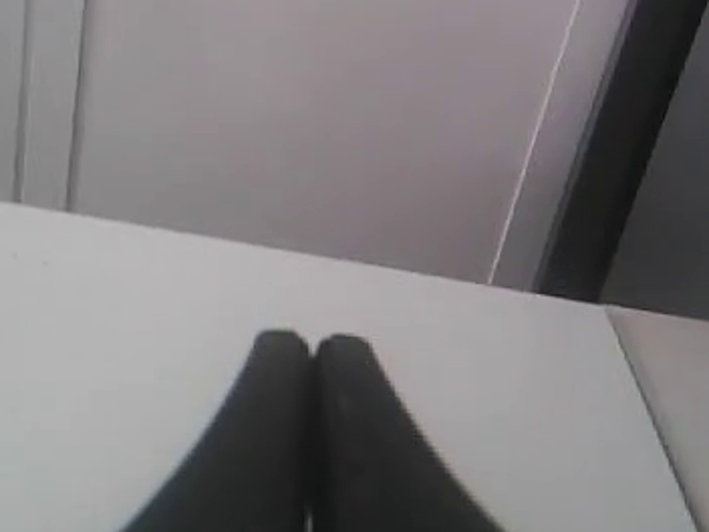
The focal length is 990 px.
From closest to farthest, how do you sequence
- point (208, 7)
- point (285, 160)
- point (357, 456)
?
point (357, 456)
point (208, 7)
point (285, 160)

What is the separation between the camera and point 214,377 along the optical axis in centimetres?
62.4

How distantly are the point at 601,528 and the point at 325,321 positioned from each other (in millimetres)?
218

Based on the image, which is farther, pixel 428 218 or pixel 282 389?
pixel 428 218

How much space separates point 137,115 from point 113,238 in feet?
1.543

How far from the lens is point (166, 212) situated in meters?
1.240

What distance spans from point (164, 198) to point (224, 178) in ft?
0.270

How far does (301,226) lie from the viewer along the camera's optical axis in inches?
49.29

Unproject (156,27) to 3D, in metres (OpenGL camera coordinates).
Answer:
(-0.226, 0.271, -1.100)

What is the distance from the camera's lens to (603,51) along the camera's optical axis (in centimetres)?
112.8

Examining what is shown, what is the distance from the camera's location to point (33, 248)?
0.699m

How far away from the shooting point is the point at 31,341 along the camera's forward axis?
0.618 m

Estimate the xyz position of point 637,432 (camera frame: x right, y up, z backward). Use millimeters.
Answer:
(179, -104, -662)

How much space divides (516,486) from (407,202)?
0.668 meters

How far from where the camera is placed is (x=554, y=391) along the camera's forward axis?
2.227 ft

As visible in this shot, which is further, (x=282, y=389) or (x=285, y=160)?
(x=285, y=160)

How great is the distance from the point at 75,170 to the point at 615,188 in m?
0.649

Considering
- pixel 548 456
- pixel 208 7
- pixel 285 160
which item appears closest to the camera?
pixel 548 456

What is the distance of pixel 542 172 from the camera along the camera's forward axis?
1212 millimetres

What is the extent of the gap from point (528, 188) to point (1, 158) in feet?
2.124

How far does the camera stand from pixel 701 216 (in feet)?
3.768

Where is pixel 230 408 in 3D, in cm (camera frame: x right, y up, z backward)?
(-1.2, -1.4, -9.8)

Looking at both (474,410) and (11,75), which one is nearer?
(474,410)
